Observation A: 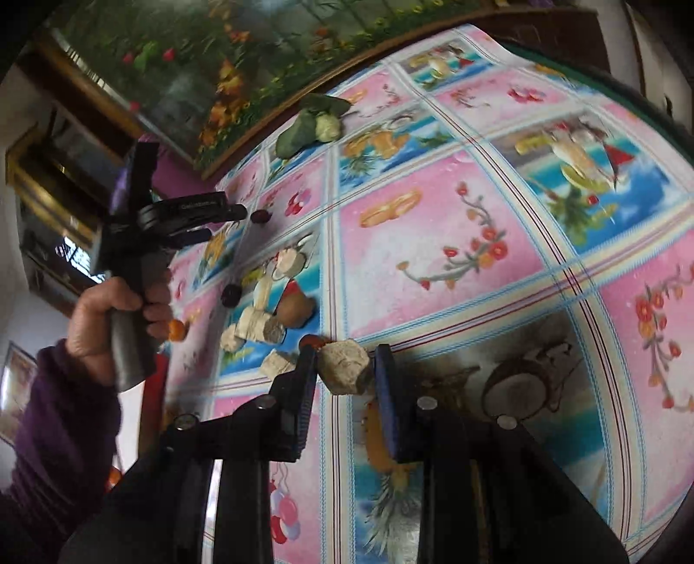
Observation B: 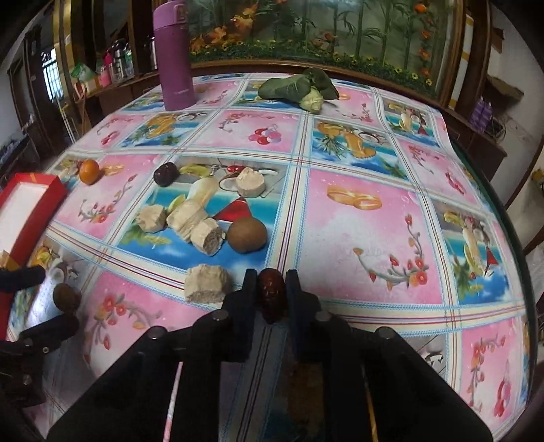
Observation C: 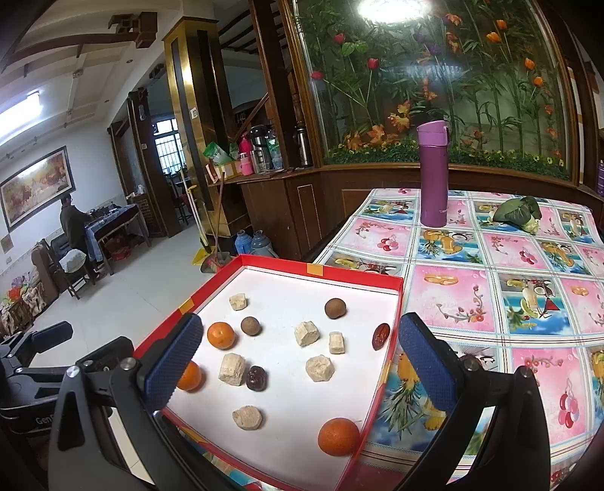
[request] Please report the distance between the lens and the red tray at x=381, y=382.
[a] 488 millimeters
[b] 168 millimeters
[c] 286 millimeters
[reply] b
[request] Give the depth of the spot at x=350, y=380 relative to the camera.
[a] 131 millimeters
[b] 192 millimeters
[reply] b
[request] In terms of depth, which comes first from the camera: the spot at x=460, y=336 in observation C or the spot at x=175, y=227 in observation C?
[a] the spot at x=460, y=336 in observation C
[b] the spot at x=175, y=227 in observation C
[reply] a
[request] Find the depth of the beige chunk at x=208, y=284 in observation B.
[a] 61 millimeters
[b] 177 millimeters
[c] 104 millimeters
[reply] c
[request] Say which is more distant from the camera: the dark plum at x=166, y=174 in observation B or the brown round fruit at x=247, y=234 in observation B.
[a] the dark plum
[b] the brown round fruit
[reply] a
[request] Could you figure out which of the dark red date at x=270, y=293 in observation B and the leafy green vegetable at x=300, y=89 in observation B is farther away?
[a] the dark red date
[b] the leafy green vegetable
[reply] b
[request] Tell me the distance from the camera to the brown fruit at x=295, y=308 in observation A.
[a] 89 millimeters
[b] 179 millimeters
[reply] b
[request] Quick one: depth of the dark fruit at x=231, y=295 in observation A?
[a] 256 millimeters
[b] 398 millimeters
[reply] a
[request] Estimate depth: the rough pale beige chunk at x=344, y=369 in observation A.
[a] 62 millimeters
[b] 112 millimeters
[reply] b
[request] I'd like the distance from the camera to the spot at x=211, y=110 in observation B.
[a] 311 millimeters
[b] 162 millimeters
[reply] a
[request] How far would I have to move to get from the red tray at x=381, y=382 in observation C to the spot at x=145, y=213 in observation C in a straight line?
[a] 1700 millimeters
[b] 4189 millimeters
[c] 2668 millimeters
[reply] b
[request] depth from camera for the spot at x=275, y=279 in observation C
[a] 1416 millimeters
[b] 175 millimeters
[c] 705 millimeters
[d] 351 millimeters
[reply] d
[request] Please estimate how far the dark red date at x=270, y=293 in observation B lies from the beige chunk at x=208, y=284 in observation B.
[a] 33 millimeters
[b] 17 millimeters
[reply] a
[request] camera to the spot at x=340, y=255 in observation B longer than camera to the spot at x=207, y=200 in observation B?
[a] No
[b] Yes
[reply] a
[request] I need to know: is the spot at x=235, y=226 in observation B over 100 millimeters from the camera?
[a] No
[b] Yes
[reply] b
